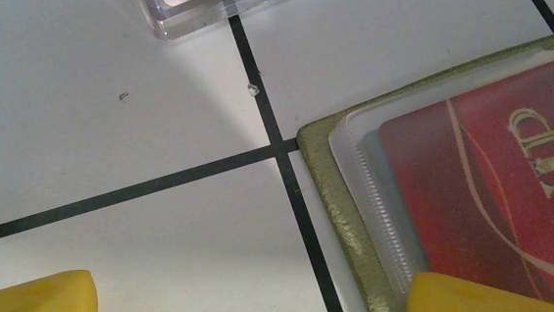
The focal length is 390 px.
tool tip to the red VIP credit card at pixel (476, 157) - 2.7 in
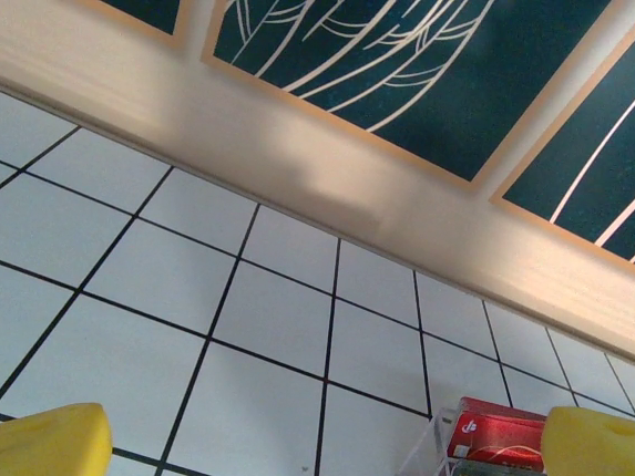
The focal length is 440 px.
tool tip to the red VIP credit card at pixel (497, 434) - 9.8 in
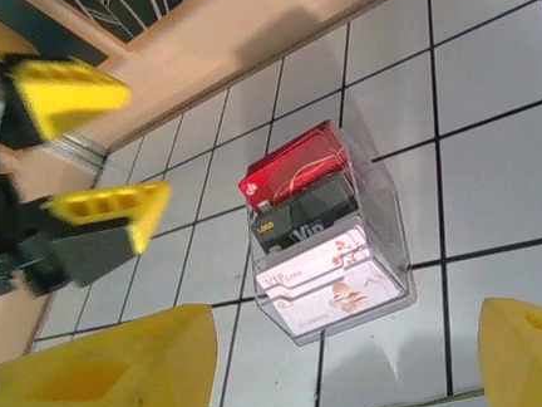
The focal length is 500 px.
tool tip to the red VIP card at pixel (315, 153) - 10.6 in
